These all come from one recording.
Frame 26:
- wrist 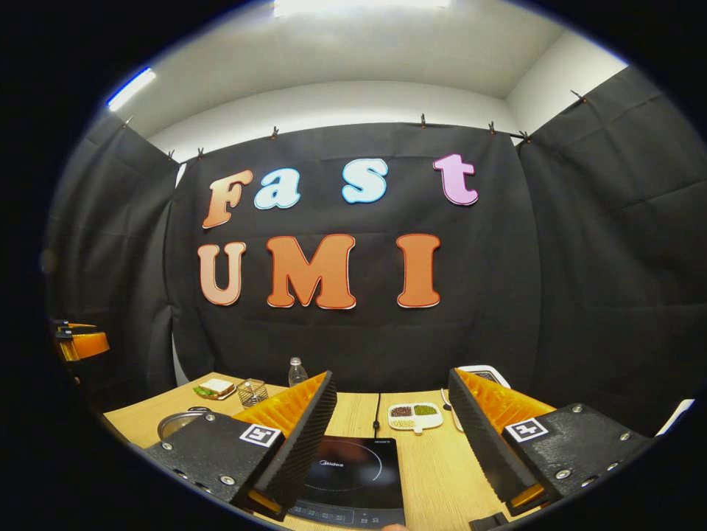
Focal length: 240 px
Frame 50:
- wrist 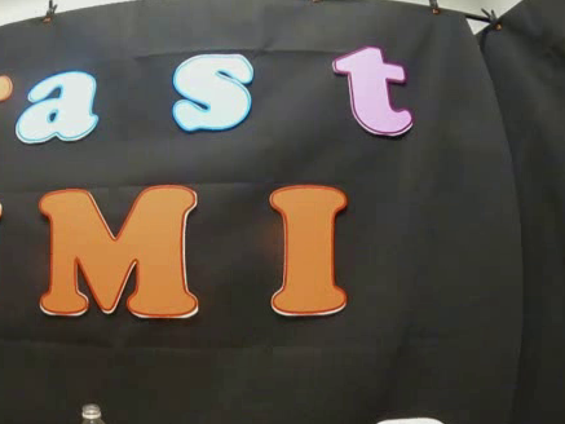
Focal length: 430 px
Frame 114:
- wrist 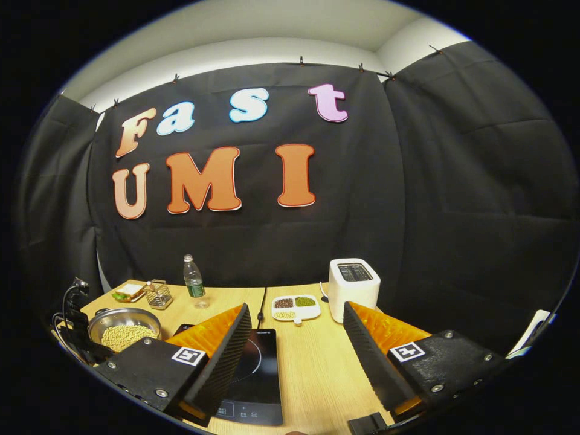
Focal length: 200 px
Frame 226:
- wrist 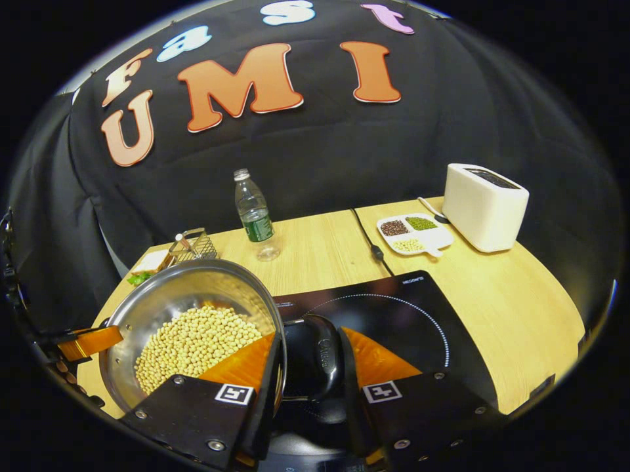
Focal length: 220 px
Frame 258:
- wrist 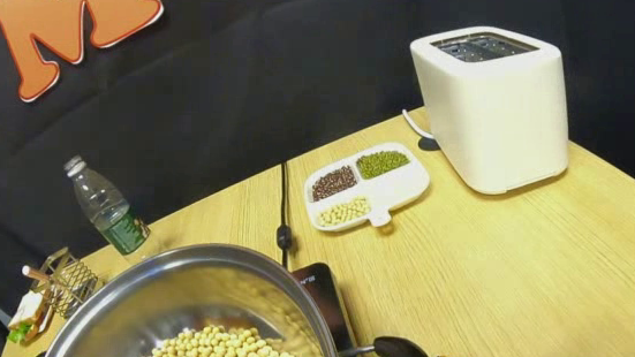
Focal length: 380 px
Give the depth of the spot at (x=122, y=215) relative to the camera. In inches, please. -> 19.1
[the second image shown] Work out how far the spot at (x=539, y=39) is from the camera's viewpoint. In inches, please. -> 38.1
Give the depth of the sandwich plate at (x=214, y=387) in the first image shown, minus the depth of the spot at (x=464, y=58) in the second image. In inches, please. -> -17.5
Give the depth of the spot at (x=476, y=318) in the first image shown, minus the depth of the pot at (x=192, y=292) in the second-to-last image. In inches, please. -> 23.4
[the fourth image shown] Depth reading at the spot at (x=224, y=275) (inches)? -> 8.6
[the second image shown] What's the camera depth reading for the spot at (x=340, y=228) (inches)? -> 36.7
